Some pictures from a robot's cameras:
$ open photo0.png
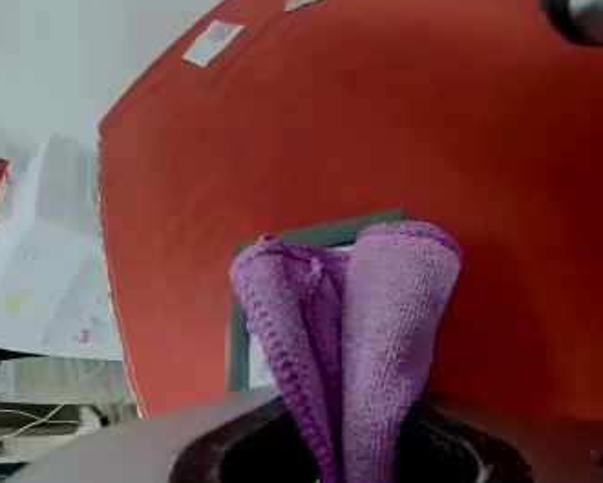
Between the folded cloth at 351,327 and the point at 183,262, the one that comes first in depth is the folded cloth at 351,327.
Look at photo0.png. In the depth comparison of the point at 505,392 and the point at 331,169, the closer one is the point at 505,392.
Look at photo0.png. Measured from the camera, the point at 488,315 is 111 millimetres away.
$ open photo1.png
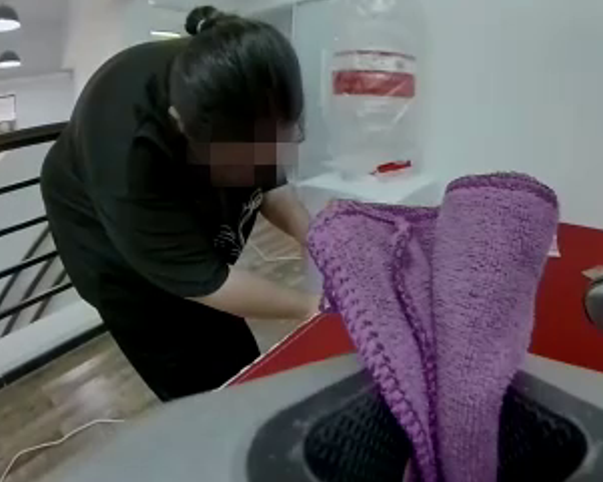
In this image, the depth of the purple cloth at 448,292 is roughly 73 millimetres.
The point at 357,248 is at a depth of 81 millimetres.
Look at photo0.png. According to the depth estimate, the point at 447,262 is 86 millimetres from the camera.
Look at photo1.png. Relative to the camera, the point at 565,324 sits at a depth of 323 millimetres.
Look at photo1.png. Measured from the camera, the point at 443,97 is 735 millimetres away.
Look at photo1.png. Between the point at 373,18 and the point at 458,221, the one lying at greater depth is the point at 373,18.
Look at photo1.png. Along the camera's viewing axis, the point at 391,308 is 75 millimetres out.
